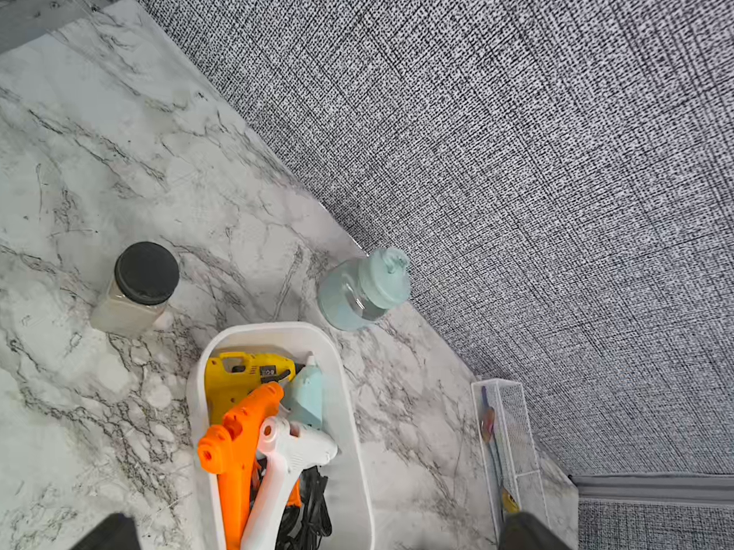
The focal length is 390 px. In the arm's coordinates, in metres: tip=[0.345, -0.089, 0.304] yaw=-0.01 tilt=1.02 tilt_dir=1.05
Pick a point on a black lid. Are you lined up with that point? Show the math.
Black lid: at (146, 270)
Where the gripper would land, going straight down: (83, 490)
Offset right in the picture ≈ -0.003 m
Offset up in the picture ≈ 0.141 m
Picture right, in the arm's axes = (cos(yaw), sin(yaw)) = (cos(-0.01), sin(-0.01)) = (1.000, -0.010)
Picture up, in the arm's axes = (-sin(yaw), cos(yaw)) = (0.010, 1.000)
Move = offset right × picture right + offset up × picture up = -0.003 × (1.000, -0.010) + 0.141 × (0.010, 1.000) = (-0.002, 0.141) m
New position = tip + move = (0.345, -0.089) + (-0.002, 0.141) = (0.343, 0.052) m
Length of the move = √((-0.002)² + 0.141²) = 0.141 m
Lined up (within 0.02 m)? 0.141 ≥ 0.02, so no
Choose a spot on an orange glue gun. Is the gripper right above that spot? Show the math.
Orange glue gun: at (228, 444)
Where the gripper would land, going straight down: (83, 490)
Offset right in the picture ≈ 0.077 m
Offset up in the picture ≈ 0.031 m
Picture right, in the arm's axes = (cos(yaw), sin(yaw)) = (cos(-0.01), sin(-0.01)) = (1.000, -0.010)
Picture up, in the arm's axes = (-sin(yaw), cos(yaw)) = (0.010, 1.000)
Move = offset right × picture right + offset up × picture up = 0.077 × (1.000, -0.010) + 0.031 × (0.010, 1.000) = (0.077, 0.030) m
New position = tip + move = (0.345, -0.089) + (0.077, 0.030) = (0.422, -0.059) m
Length of the move = √(0.077² + 0.030²) = 0.083 m
Lined up (within 0.02 m)? 0.083 ≥ 0.02, so no
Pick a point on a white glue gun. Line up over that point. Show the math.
White glue gun: at (298, 447)
Where the gripper would land, going straight down: (83, 490)
Offset right in the picture ≈ 0.147 m
Offset up in the picture ≈ 0.031 m
Picture right, in the arm's axes = (cos(yaw), sin(yaw)) = (cos(-0.01), sin(-0.01)) = (1.000, -0.010)
Picture up, in the arm's axes = (-sin(yaw), cos(yaw)) = (0.010, 1.000)
Move = offset right × picture right + offset up × picture up = 0.147 × (1.000, -0.010) + 0.031 × (0.010, 1.000) = (0.147, 0.030) m
New position = tip + move = (0.345, -0.089) + (0.147, 0.030) = (0.492, -0.059) m
Length of the move = √(0.147² + 0.030²) = 0.150 m
Lined up before the move (within 0.02 m)? 0.150 ≥ 0.02, so no
